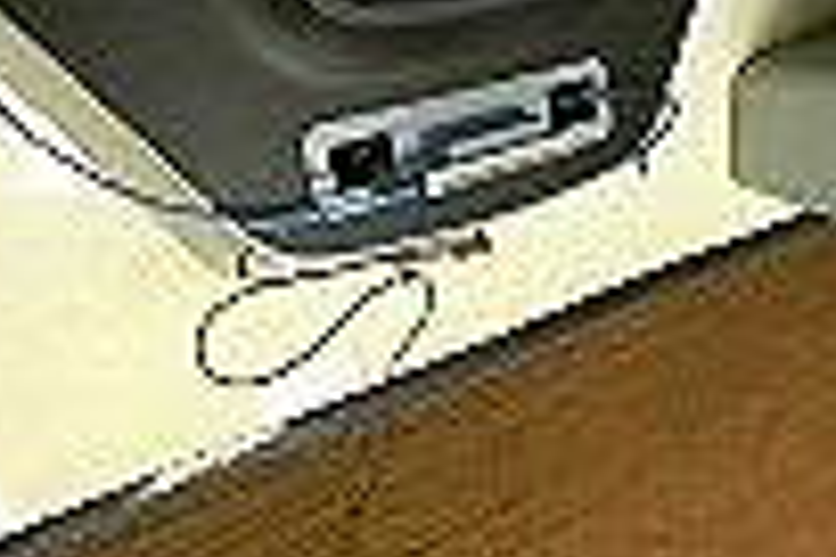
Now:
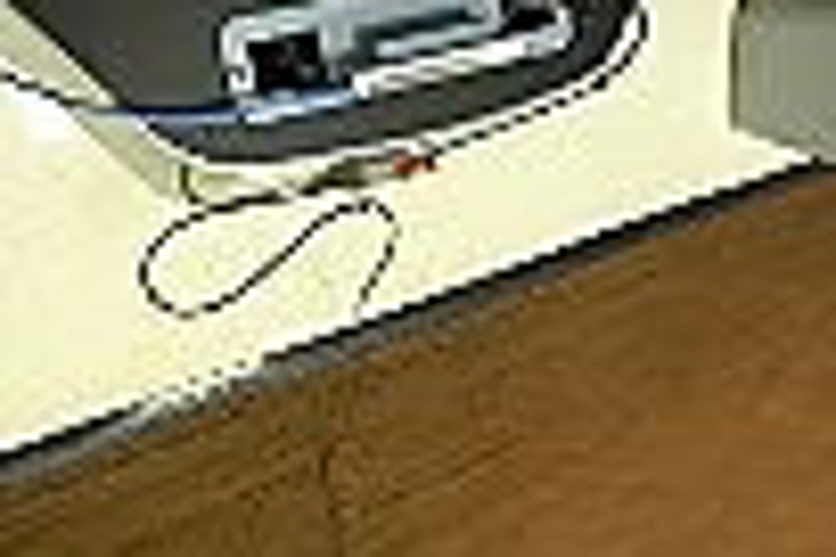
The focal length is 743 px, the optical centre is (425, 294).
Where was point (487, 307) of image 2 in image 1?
[505, 362]
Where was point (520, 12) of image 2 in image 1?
[563, 110]
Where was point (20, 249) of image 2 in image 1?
[67, 321]
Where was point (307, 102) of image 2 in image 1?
[381, 199]
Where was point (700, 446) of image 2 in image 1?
[711, 490]
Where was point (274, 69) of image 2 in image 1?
[349, 168]
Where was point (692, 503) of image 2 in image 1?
[704, 547]
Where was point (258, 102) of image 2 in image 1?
[337, 201]
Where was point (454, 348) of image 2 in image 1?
[475, 403]
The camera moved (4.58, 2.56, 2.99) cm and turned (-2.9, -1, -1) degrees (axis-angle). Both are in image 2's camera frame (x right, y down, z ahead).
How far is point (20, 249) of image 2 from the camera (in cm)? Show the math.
Same point in image 1: (67, 321)
Lens distortion: small
Corrected for the turn = (67, 321) rotated by (2.9, 1, 1) degrees = (83, 277)
Shift in x = 83 - 20 = 63 px
Pixels from centre = 83 - 425 = -342 px
Depth = (focal length · move right - pixels from centre · move ahead) / shift = (743 · 4.58 - (-342) · 2.99) / 63 = (3402.94 - (-1022.58)) / 63 = 4425.52 / 63 = 70.2 cm
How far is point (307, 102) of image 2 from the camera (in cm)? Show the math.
Same point in image 1: (381, 199)
Lens distortion: small
Corrected for the turn = (381, 199) rotated by (2.9, 1, 1) degrees = (396, 160)
Shift in x = 396 - 307 = 89 px
Pixels from centre = 396 - 425 = -29 px
Depth = (focal length · move right - pixels from centre · move ahead) / shift = (743 · 4.58 - (-29) · 2.99) / 89 = (3402.94 - (-86.71)) / 89 = 3489.65 / 89 = 39.2 cm
